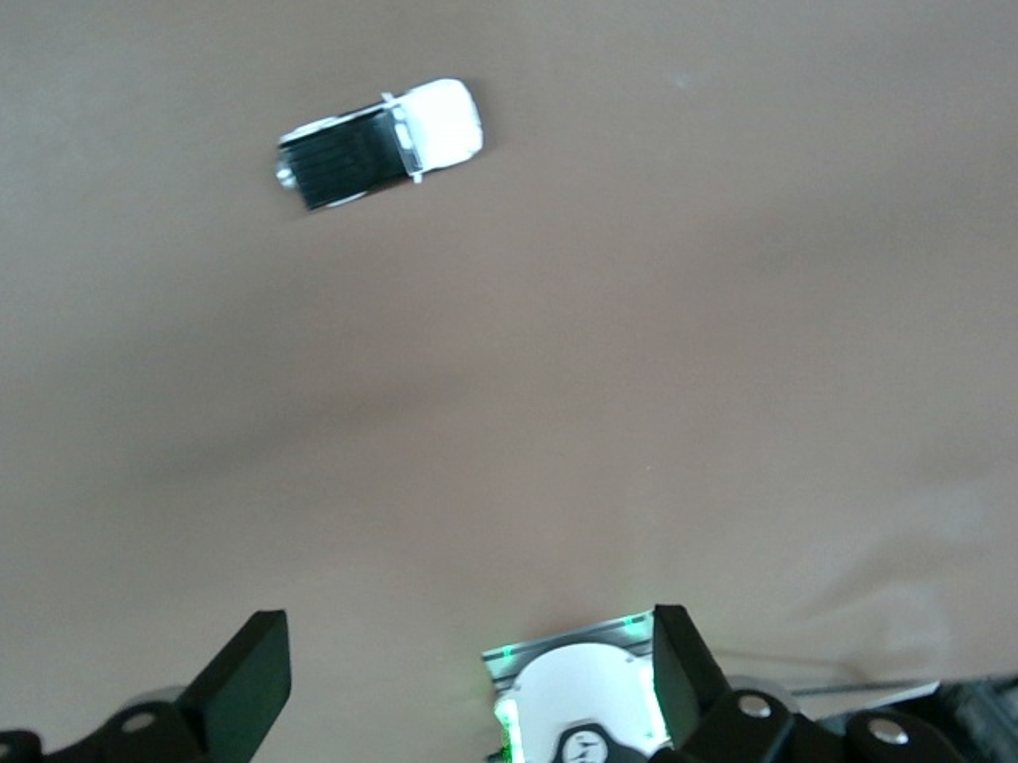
The distance from the camera to the little car at <380, 147> is 405 mm.
